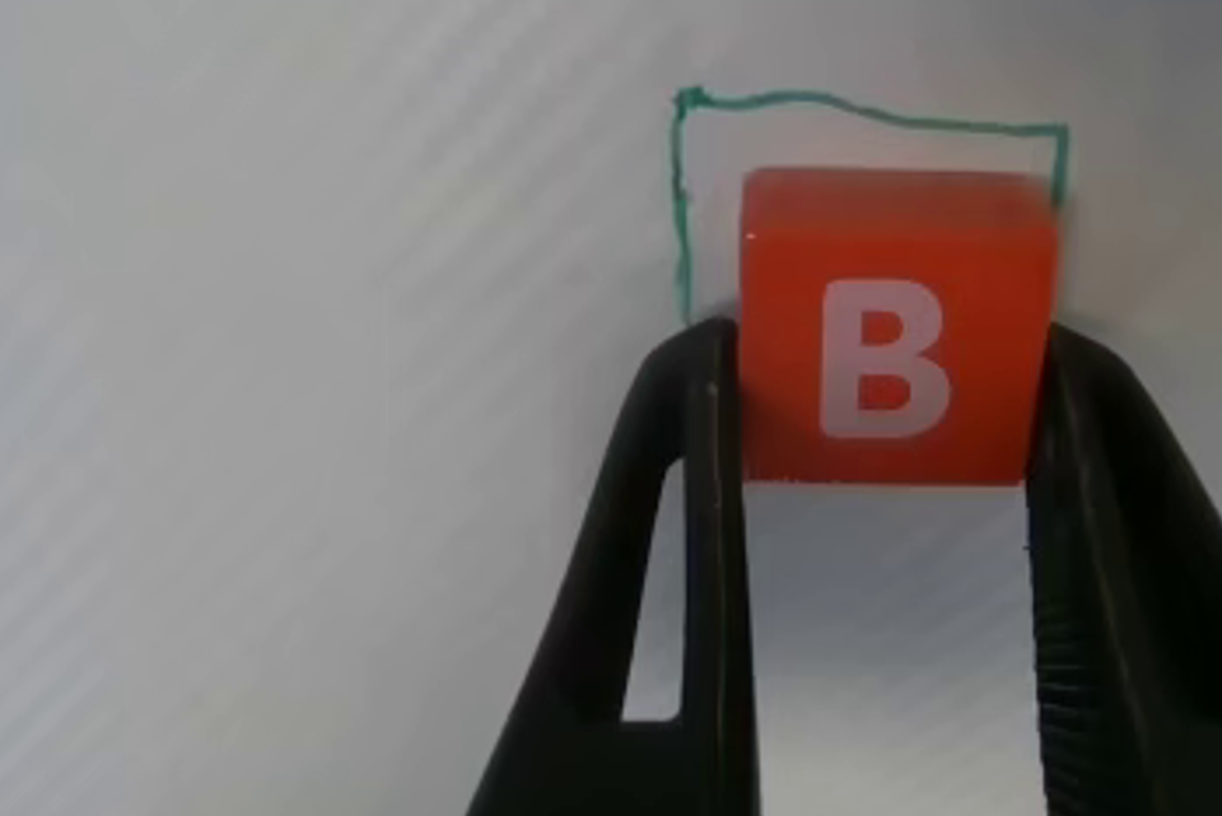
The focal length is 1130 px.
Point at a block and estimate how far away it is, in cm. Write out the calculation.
Position in the image: (894, 264)
Edges: (898, 173), (898, 481)
Apparent size = 481 - 173 = 308 px
True size ~ 3.1 cm
Distance = focal length * true size / apparent size = 1130 * 3.1 / 308 = 11.4 cm
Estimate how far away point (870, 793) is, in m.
0.165
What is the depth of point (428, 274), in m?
0.124
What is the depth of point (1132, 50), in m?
0.110
